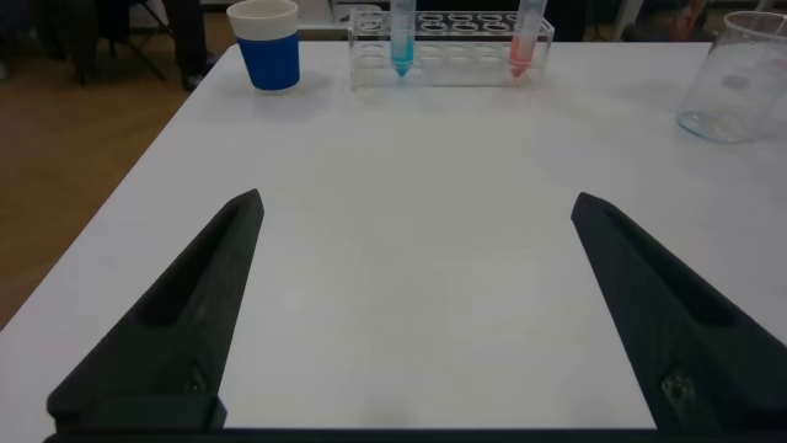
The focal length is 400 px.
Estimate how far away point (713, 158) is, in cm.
39.0
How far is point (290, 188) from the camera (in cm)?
34.9
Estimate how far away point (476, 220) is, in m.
0.320
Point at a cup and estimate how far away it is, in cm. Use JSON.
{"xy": [263, 19], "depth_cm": 41.2}
